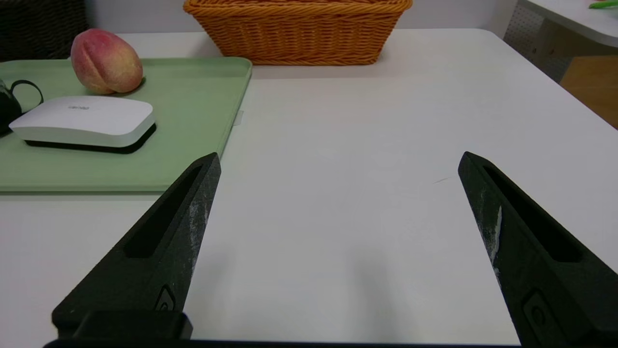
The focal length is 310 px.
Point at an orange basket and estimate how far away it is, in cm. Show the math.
Pixel: (273, 32)
Edges: (207, 32), (390, 32)
Size in the image = 390 − 207 = 183 px
Real size ≈ 24.2 cm
Distance = focal length × real size / size in the image = 310 × 24.2 / 183 = 41.0 cm
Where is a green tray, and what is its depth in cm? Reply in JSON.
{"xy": [191, 90], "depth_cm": 40.1}
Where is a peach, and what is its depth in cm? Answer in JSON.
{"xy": [106, 62], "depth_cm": 35.8}
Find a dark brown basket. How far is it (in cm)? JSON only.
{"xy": [41, 23], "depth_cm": 43.9}
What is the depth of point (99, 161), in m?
0.30
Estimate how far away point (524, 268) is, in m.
0.08
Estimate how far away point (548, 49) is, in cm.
80.6
